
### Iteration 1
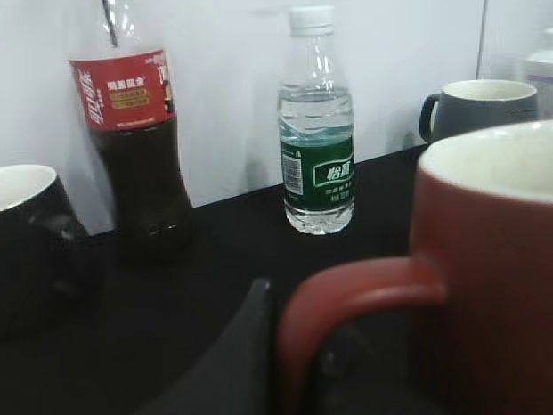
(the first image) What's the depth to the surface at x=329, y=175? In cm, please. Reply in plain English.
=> The depth is 33.1 cm.
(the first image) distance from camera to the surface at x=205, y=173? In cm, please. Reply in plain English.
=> 40.8 cm.

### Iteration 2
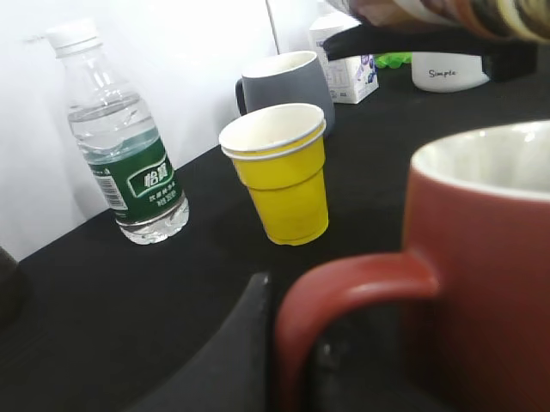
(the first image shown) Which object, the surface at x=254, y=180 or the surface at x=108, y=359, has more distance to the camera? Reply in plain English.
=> It's the surface at x=254, y=180.
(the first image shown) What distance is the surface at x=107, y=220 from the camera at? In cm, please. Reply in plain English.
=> Estimated at 38.8 cm.
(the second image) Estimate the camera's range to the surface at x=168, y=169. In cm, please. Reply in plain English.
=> The camera is 33.8 cm from the surface at x=168, y=169.
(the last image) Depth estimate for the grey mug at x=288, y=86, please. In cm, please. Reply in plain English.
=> Close to 40.9 cm.
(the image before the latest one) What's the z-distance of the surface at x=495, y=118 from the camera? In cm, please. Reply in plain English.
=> Depth: 38.5 cm.
